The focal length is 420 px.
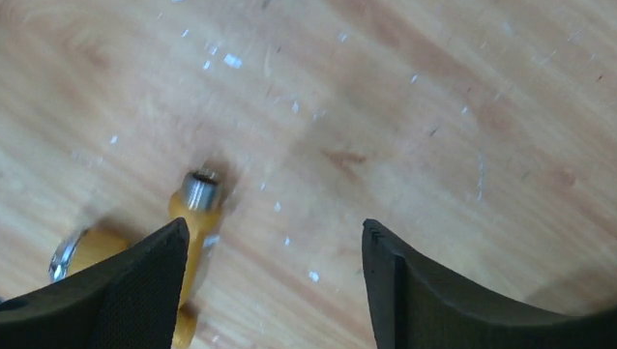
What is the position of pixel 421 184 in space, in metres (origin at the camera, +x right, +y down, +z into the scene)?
(0.058, 0.005, 0.218)

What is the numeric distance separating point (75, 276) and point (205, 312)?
0.559 ft

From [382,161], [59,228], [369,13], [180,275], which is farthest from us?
[59,228]

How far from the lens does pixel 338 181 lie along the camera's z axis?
22.0cm

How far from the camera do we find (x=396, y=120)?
208 mm

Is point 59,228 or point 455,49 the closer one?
point 455,49

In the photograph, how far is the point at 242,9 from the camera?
19.6 centimetres

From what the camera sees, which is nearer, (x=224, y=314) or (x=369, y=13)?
(x=369, y=13)

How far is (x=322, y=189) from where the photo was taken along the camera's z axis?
22.2 centimetres

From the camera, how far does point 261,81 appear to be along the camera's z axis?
0.206 metres

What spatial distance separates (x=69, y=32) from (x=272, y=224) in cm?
14.4

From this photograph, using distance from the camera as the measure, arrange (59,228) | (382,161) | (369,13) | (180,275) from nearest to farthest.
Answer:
1. (180,275)
2. (369,13)
3. (382,161)
4. (59,228)

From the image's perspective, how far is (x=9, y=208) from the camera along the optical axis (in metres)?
0.236

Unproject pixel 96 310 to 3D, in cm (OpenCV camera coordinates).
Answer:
(-4.0, 2.6, 7.6)

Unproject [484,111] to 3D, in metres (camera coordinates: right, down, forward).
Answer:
(0.085, -0.031, 0.205)

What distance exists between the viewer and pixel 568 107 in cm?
20.2

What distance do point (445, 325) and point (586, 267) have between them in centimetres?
20.2

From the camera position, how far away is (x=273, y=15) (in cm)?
19.7

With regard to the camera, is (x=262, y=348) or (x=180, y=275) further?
(x=262, y=348)

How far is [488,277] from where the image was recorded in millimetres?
232

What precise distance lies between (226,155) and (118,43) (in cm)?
7.8

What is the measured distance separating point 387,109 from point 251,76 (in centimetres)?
6.9

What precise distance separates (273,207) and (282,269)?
3.8 centimetres
